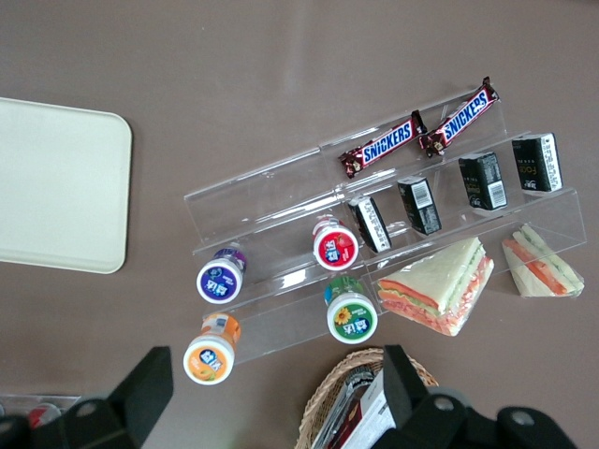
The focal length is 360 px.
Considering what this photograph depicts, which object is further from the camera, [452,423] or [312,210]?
[312,210]

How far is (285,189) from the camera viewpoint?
0.598 metres

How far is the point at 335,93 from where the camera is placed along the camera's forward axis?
57.4cm

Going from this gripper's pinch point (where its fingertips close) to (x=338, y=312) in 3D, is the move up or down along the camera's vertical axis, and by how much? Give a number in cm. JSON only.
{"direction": "down", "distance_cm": 4.3}

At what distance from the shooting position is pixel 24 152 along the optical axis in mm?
579

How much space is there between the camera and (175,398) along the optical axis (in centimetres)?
65.5

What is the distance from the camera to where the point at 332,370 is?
0.636 m

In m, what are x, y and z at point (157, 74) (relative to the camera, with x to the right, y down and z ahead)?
(-0.230, -0.238, 0.565)

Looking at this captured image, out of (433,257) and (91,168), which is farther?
(91,168)

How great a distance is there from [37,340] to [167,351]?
667 millimetres

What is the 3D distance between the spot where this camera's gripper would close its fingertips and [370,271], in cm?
33.8

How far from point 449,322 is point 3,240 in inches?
27.56

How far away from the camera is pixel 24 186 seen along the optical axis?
0.587 metres

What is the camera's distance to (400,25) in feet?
1.834

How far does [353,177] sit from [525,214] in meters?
0.284

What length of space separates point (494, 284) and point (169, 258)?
567 millimetres

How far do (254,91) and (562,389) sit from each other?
77.4 centimetres

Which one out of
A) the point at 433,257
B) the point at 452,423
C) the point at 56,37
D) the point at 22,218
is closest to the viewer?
the point at 452,423

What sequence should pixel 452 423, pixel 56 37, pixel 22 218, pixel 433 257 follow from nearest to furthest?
pixel 452 423
pixel 433 257
pixel 56 37
pixel 22 218

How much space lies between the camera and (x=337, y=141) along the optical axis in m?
0.585

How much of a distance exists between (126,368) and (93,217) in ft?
0.906

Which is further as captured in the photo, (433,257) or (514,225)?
(514,225)

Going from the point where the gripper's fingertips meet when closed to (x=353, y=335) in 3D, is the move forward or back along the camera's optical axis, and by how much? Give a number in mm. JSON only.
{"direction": "forward", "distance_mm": 247}

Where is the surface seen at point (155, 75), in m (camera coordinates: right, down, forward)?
(-0.233, -0.237, 0.565)

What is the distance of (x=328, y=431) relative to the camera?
600 mm

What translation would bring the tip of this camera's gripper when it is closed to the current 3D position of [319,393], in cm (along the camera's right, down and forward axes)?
(3.7, 24.0, 47.0)

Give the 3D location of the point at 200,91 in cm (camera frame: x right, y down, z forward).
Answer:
(-16.3, -21.3, 57.0)
